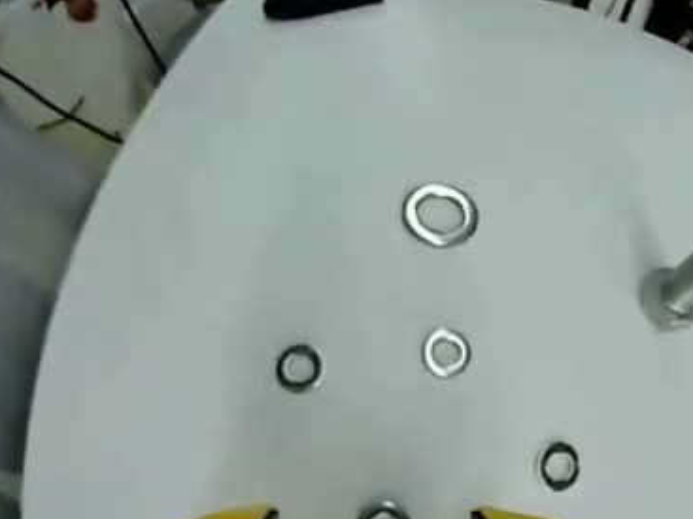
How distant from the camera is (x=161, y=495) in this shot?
122 mm

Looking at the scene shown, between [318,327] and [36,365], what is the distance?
15.9 centimetres

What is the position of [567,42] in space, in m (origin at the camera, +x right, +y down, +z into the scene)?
(0.189, -0.205, 0.280)

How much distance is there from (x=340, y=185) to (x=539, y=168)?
0.343ft

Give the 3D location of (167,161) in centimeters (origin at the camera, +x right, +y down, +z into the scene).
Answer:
(-10.4, -6.2, 21.6)

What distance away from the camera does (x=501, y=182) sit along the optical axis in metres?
0.188

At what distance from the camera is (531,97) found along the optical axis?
0.228 metres

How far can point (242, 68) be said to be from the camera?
0.262m

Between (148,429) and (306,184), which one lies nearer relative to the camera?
(148,429)

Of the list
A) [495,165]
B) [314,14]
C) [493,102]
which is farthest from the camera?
[314,14]

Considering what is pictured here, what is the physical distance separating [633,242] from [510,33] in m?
0.216

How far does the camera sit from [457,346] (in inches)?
5.75

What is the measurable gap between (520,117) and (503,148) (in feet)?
0.115

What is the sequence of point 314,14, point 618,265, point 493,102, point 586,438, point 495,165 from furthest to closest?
point 314,14
point 493,102
point 495,165
point 618,265
point 586,438

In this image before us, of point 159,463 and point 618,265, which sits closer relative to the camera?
point 159,463

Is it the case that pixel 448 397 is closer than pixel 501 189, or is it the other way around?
pixel 448 397

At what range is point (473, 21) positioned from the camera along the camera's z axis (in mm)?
291

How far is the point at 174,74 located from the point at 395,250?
0.238m

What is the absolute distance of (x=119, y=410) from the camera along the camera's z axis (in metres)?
0.141

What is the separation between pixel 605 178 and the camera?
19.0cm

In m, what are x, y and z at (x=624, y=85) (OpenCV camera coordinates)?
(0.218, -0.155, 0.248)

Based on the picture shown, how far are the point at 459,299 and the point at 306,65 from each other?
0.642 feet

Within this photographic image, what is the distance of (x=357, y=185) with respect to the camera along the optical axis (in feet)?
0.626
